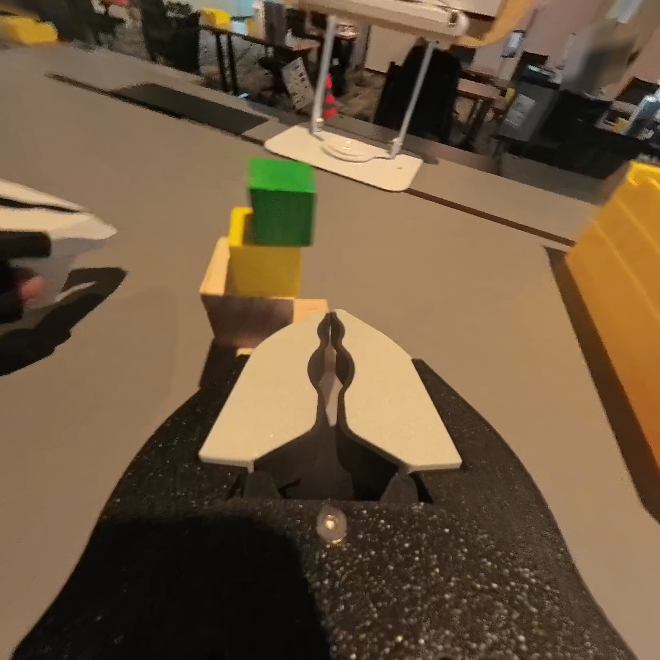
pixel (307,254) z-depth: 27.7 cm
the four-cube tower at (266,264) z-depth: 12.2 cm
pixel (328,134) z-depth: 46.7 cm
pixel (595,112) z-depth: 238.5 cm
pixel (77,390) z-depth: 16.6 cm
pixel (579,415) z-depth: 20.6 cm
